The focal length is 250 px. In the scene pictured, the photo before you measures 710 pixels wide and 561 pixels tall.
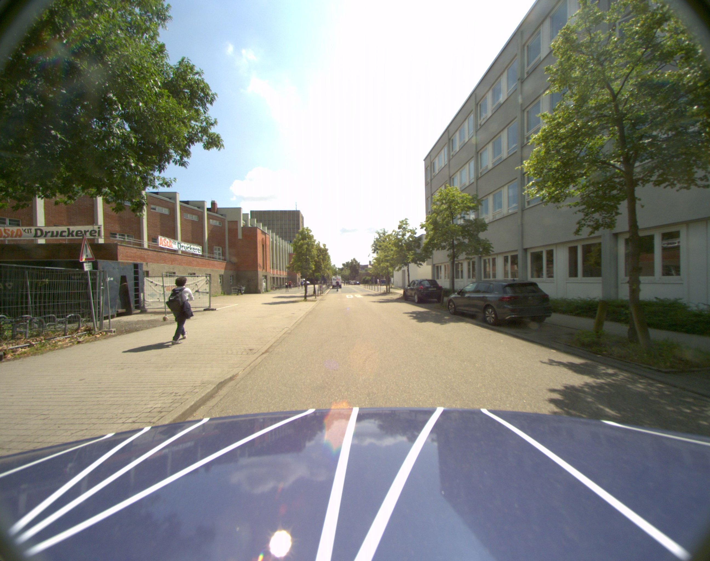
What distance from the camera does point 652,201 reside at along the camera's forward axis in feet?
27.6

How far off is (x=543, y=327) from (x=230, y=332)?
10232 millimetres

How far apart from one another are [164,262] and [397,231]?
18.8m

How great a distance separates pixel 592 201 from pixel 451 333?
466 centimetres

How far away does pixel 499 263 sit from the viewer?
16865 millimetres

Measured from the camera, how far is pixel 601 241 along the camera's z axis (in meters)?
10.3

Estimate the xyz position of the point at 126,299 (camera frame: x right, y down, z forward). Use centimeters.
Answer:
(-1127, 78, 1220)

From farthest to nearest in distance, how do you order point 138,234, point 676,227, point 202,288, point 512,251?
point 138,234
point 512,251
point 202,288
point 676,227

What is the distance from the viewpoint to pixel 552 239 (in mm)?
12357

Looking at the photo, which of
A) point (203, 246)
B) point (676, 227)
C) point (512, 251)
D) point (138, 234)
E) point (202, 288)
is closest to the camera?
point (676, 227)

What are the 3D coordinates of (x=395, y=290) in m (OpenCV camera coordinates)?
(5.42, 0.97, 34.70)

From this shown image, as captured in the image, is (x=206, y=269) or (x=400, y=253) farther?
(x=206, y=269)

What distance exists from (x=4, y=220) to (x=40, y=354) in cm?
2273

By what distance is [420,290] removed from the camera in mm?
15885

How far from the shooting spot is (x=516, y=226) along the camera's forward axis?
584 inches

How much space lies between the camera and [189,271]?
74.8 feet

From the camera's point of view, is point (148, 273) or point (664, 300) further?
point (148, 273)

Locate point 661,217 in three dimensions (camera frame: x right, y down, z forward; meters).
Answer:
(10.02, -2.17, 8.19)

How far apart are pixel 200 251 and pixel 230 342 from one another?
892 inches

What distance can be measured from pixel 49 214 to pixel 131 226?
5151 millimetres

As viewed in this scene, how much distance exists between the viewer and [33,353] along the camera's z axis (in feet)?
19.1

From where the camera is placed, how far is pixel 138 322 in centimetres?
1115

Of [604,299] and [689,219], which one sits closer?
[689,219]
